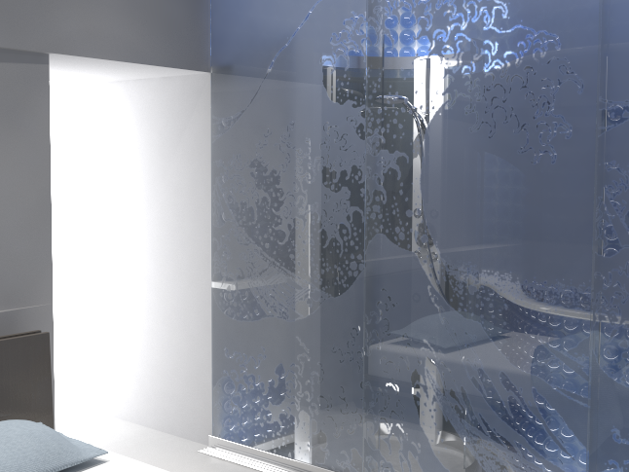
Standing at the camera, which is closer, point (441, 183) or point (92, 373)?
point (441, 183)

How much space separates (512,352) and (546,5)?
1360 millimetres

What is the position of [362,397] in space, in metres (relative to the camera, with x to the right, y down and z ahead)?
(0.22, 0.74, 3.97)

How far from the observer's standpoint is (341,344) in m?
4.04

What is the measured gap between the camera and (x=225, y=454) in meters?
4.54

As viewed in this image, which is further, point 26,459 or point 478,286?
point 478,286

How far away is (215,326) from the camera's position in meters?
4.57

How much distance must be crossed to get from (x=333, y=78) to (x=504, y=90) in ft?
2.93

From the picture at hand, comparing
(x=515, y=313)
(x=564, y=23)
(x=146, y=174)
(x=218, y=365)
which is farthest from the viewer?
(x=146, y=174)

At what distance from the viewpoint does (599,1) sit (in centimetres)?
310

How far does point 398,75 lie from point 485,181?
2.04 feet

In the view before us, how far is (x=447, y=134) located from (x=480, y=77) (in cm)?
27

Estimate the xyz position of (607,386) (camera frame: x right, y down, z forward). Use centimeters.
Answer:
(108, 56, 317)

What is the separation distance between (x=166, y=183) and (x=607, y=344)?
8.49 feet

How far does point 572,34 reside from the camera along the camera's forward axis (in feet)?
10.5

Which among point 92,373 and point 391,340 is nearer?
point 391,340

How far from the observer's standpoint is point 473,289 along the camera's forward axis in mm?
3537

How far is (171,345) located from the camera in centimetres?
485

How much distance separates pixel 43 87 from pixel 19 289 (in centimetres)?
88

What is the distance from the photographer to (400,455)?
382 cm

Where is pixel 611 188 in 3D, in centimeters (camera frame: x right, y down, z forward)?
(108, -17, 312)

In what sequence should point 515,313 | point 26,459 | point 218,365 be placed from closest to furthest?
1. point 26,459
2. point 515,313
3. point 218,365

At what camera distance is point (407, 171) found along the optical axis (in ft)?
12.2
